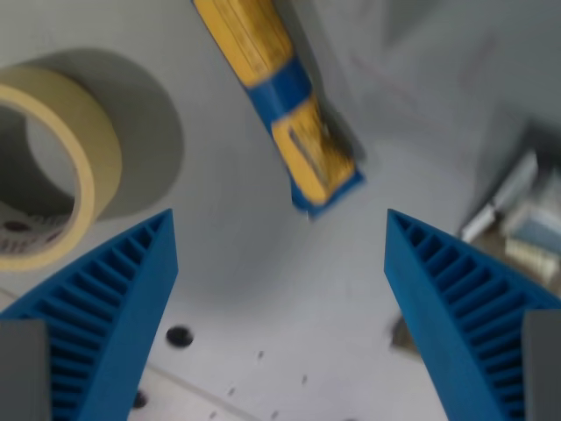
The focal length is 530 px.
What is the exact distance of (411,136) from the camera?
0.984 feet

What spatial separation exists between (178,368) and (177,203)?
12.1 cm

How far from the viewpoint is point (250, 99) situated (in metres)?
0.271

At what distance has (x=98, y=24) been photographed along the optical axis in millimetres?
277

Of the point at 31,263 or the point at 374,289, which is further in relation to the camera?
the point at 374,289

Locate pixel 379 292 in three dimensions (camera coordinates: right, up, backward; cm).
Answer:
(6.2, -4.9, -33.9)

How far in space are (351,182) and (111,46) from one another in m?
0.146

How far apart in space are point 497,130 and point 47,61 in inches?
9.75

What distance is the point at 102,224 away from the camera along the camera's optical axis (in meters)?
0.321

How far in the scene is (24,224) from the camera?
1.000ft

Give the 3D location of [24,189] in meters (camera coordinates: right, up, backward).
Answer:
(-0.150, 0.016, -0.311)

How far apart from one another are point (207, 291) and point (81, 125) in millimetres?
130

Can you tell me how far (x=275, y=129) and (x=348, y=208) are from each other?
75 mm

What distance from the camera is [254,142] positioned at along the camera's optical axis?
30.1 centimetres

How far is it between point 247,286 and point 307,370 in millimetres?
76

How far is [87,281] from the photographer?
11.4 centimetres

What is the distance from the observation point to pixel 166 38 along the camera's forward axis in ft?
0.917

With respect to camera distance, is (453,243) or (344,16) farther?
(344,16)

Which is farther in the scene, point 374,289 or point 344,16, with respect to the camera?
point 374,289

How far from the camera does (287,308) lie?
344 mm

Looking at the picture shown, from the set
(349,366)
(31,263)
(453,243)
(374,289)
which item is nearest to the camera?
(453,243)

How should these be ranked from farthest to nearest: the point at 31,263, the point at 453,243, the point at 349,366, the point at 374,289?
the point at 349,366
the point at 374,289
the point at 31,263
the point at 453,243

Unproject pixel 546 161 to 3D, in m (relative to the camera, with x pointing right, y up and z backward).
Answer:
(0.138, 0.029, -0.281)
